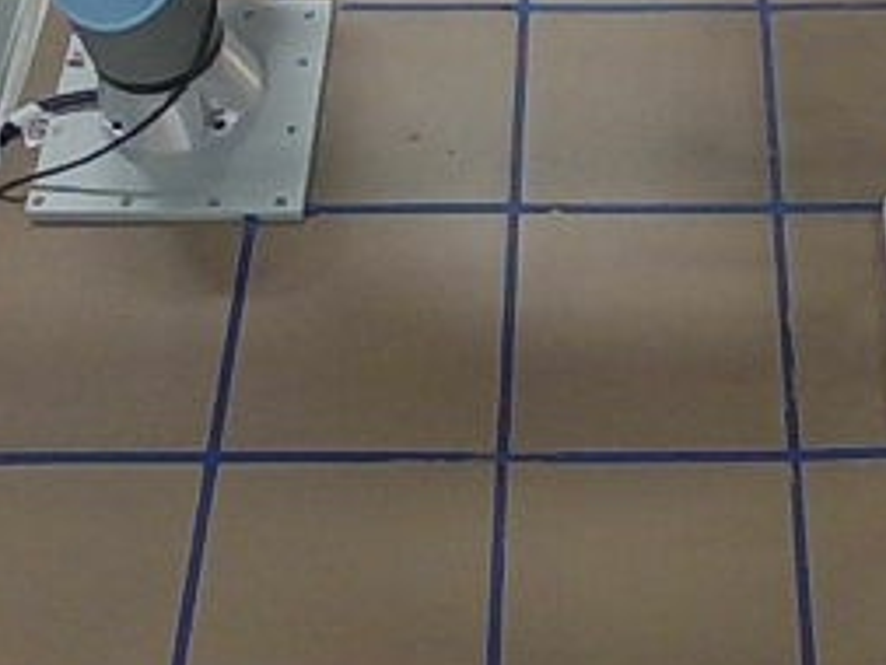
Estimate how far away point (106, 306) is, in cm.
112.9
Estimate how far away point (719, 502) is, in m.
1.041
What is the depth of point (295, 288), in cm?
113.9
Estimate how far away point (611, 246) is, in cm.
116.2
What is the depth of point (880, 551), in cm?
102.0
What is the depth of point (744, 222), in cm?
117.1
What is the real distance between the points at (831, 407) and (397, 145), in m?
0.474
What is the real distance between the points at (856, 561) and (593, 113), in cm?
48.7
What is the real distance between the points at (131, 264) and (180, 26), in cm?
22.4
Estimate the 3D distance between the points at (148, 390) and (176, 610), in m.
0.193
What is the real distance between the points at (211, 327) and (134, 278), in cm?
9.1
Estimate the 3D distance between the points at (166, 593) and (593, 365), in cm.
38.2
